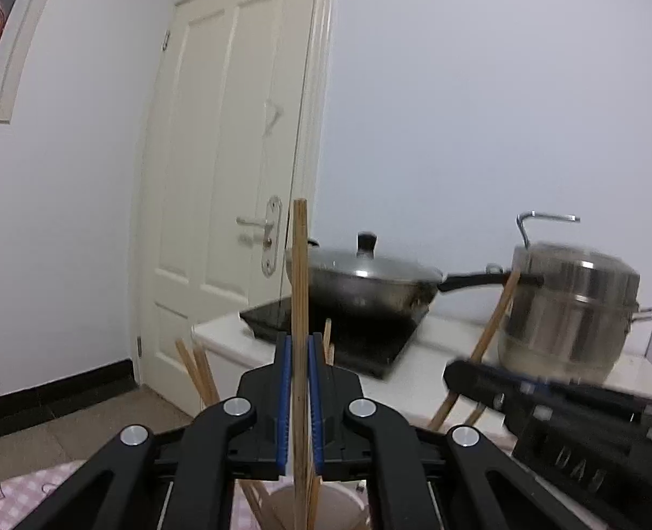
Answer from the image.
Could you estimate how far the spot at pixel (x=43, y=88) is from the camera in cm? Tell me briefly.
Its depth is about 85.2 cm.
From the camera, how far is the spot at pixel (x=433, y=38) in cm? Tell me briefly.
75.8 cm or so.
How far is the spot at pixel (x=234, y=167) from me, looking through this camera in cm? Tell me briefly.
Somewhere near 109.8 cm.
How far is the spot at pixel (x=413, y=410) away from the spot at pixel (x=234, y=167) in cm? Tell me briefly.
Around 97.7 cm, point to point.
